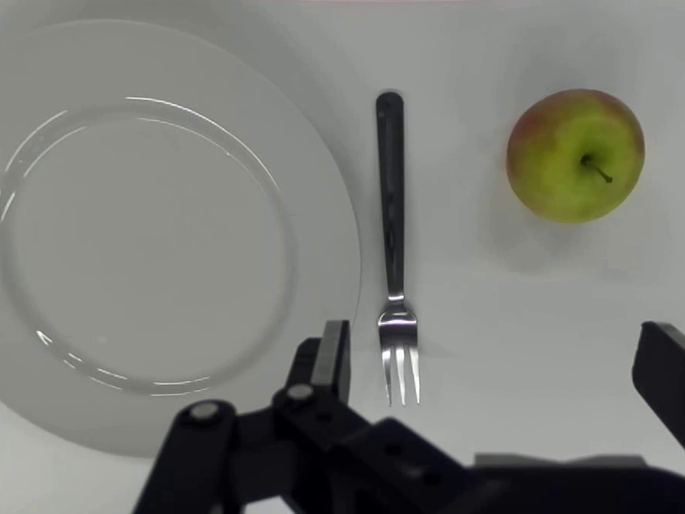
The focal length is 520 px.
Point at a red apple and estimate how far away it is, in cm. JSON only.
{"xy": [559, 173], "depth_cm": 25.5}
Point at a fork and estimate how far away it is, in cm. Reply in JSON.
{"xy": [394, 244], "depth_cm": 31.9}
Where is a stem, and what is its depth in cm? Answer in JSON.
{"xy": [590, 164], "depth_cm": 25.5}
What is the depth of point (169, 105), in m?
0.289
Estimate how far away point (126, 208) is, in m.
0.307
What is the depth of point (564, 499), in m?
0.080
